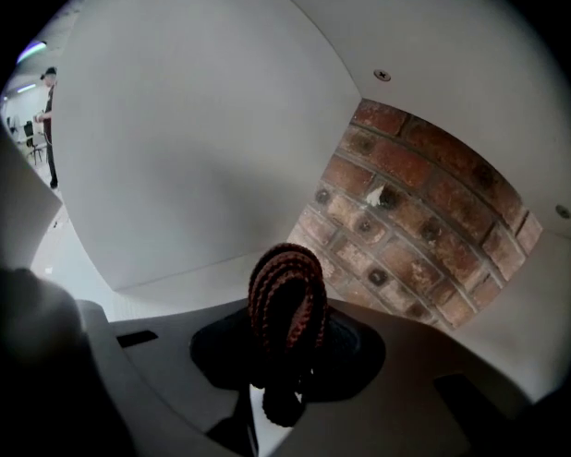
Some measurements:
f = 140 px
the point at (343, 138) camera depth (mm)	211
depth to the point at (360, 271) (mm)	233
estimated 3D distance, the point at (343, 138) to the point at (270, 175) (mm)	185
